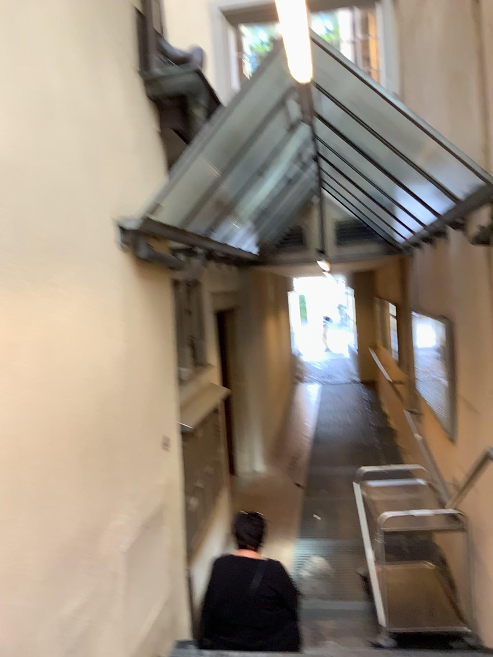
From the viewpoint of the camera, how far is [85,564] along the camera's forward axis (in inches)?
84.6

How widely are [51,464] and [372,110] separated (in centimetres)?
213

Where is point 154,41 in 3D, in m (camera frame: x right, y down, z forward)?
(-0.51, -1.55, 2.96)

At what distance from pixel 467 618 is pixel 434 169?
110 inches

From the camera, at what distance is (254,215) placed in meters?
4.19

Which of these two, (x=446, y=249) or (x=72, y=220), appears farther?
(x=446, y=249)

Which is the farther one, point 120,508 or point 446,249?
point 446,249

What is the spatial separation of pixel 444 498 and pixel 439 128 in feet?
8.20

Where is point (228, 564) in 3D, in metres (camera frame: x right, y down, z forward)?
(-0.10, 1.24, 2.85)

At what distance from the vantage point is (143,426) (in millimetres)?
2826

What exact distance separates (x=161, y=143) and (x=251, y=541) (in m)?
2.30

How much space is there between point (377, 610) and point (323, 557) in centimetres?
90

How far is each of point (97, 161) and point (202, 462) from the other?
2.58 m

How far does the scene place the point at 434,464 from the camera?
4.50 meters

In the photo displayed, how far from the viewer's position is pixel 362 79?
237cm

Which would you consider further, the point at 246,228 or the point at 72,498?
the point at 246,228

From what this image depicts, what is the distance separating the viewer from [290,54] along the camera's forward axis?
103 inches

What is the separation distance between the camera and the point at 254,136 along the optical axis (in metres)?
3.10

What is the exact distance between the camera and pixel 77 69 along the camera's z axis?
89.0 inches

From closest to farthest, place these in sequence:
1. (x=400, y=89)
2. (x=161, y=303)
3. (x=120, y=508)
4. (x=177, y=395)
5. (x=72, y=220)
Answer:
(x=72, y=220) < (x=120, y=508) < (x=161, y=303) < (x=177, y=395) < (x=400, y=89)

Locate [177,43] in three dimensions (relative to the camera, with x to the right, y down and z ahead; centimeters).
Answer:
(-46, -183, 355)

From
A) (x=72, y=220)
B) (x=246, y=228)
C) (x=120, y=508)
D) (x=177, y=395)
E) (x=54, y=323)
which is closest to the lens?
(x=54, y=323)

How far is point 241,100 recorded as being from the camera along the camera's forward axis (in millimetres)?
2650
